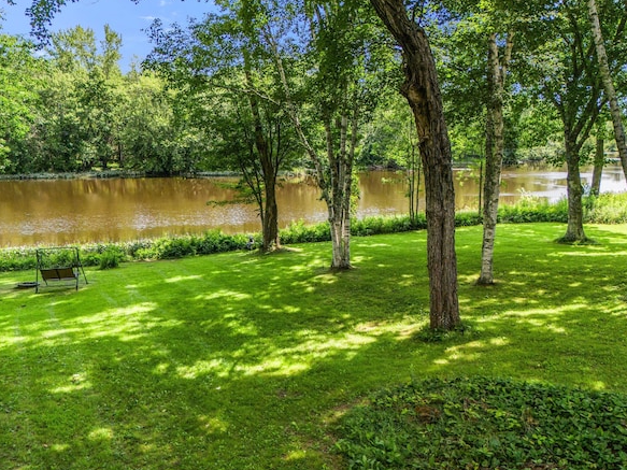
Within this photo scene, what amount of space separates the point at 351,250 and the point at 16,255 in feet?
41.0

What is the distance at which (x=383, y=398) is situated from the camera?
4.09 metres

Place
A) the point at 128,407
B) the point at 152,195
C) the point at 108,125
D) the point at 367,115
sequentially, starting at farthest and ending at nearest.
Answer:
1. the point at 108,125
2. the point at 152,195
3. the point at 367,115
4. the point at 128,407

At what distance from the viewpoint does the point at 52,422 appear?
3955mm

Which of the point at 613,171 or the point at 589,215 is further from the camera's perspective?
the point at 613,171

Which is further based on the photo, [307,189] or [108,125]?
[108,125]

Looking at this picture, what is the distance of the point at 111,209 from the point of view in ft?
99.6

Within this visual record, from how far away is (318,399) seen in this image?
4272 mm

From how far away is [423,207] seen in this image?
27014mm

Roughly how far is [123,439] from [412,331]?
3.98 meters

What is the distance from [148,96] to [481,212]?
4268 cm

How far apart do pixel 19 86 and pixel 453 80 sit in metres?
16.7

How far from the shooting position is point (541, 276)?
867cm

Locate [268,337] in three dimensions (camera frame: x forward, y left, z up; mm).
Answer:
(6178, 686, -1550)

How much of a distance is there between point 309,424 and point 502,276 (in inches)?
256

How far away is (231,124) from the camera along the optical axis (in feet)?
46.1

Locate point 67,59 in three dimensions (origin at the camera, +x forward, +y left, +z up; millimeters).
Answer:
(63626, 38219, 27150)

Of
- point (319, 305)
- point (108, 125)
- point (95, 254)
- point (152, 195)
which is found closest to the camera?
point (319, 305)

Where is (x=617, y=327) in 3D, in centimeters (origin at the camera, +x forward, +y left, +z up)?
(567, -416, -127)

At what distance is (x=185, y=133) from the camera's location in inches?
578

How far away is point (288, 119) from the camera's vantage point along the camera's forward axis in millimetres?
13237

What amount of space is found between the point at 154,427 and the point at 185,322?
10.5 ft

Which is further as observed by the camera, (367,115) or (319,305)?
(367,115)
